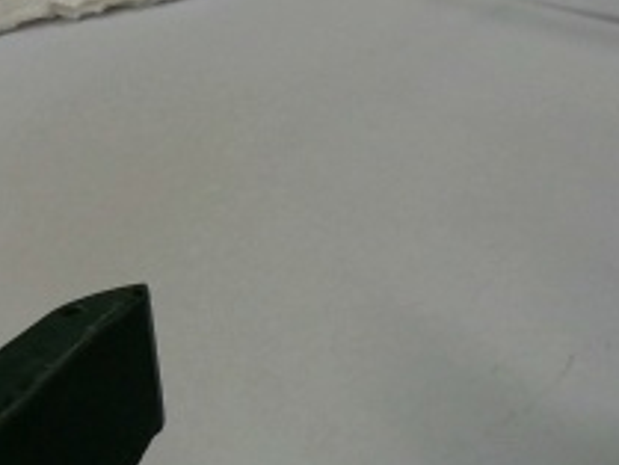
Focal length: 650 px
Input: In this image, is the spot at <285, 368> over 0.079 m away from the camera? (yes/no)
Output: yes
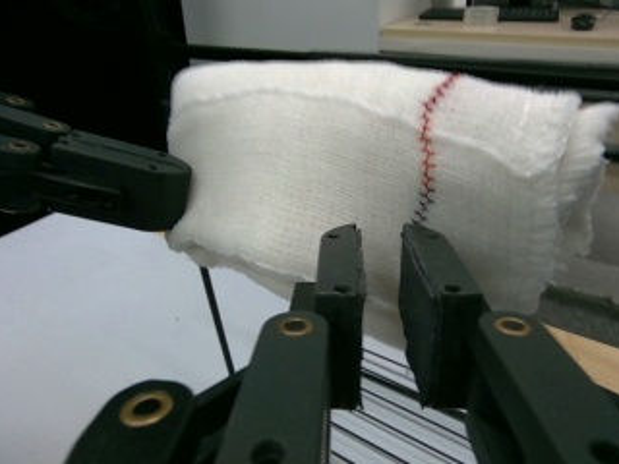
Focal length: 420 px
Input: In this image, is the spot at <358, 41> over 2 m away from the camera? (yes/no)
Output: no
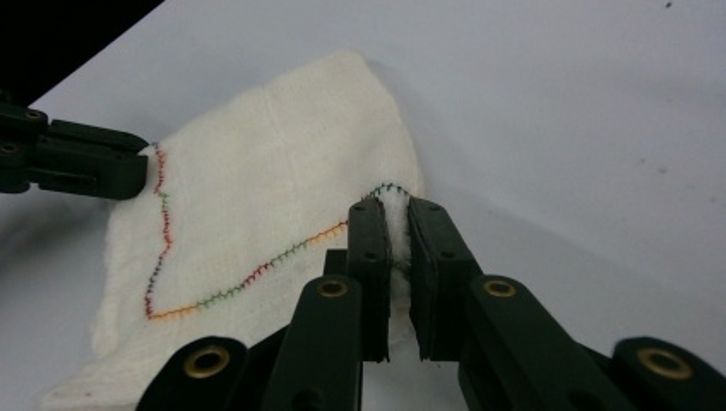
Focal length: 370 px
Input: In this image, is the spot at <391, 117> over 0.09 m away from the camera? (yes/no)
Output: yes
